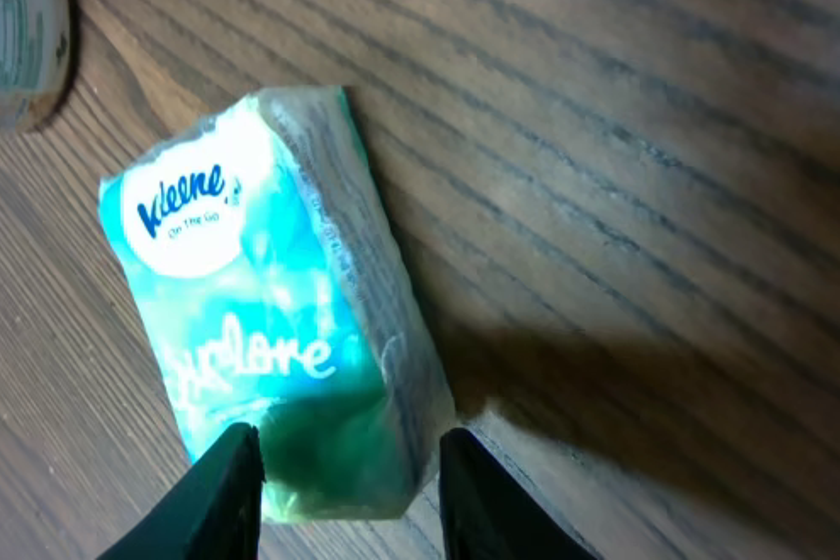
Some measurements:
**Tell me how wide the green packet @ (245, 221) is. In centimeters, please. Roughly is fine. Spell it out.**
Five centimetres

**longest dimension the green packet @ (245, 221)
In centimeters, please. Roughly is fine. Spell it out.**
Seven centimetres

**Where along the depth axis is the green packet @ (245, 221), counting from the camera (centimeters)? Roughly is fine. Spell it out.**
Nine centimetres

